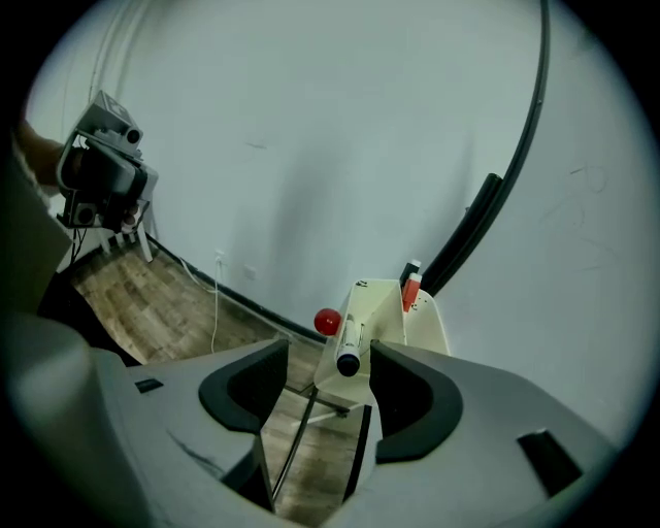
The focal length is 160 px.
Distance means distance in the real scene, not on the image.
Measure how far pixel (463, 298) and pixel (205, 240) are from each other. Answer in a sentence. My estimate is 1217 mm.
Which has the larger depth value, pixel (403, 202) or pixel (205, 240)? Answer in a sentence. Pixel (205, 240) is the more distant one.
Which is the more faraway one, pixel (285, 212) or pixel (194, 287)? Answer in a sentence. It would be pixel (194, 287).
